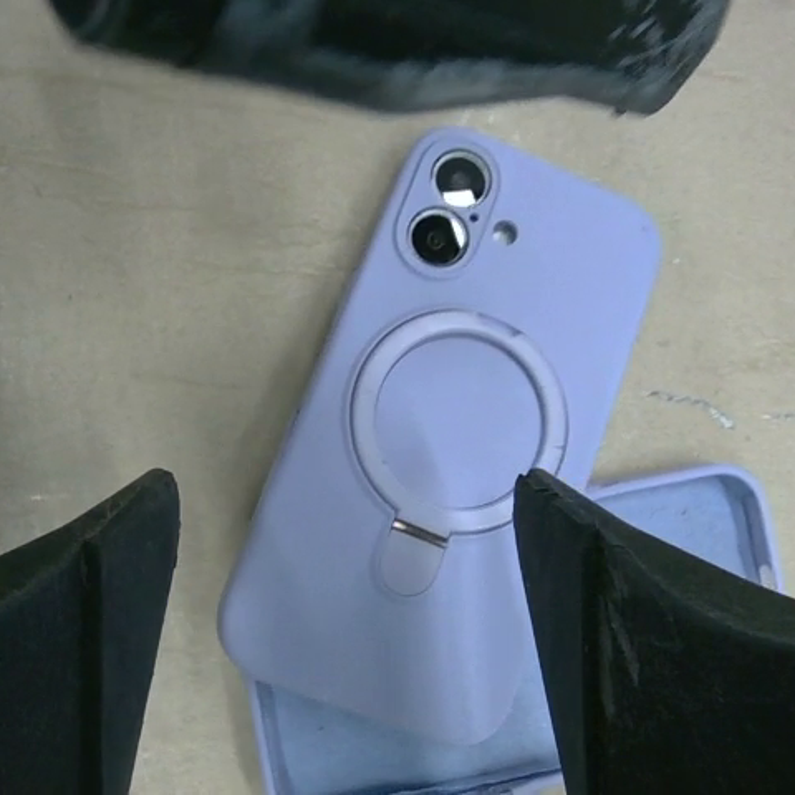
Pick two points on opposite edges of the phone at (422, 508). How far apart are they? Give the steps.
Actual size ≈ 14.8 cm
Endpoints: (347, 710), (550, 165)
Size in pixels = sqrt((550 - 347)^2 + (710 - 165)^2) = 582 px
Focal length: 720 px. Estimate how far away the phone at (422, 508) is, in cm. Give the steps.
Depth = focal length * actual size / size in pixels = 720 * 14.8 / 582 = 18.3 cm
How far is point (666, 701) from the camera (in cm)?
7.8
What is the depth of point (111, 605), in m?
0.11
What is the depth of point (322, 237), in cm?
19.9
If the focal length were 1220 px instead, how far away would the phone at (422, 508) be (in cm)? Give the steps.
Depth = focal length * actual size / size in pixels = 1220 * 14.8 / 582 = 31.0 cm
